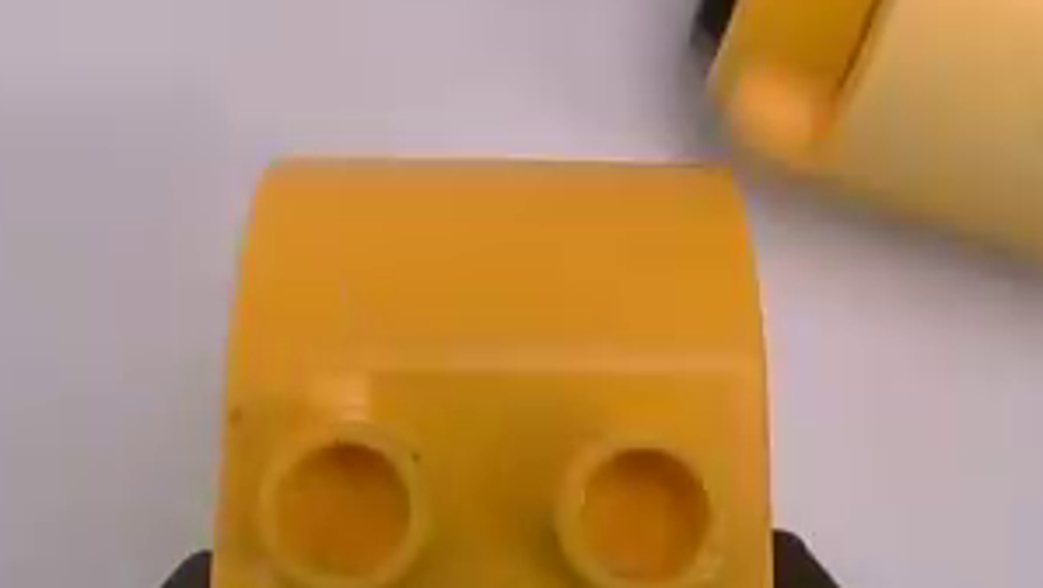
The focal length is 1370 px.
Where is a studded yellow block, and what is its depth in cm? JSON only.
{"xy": [495, 558], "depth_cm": 7.7}
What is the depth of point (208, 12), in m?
0.154
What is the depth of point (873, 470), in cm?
13.7
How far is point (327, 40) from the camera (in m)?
0.152
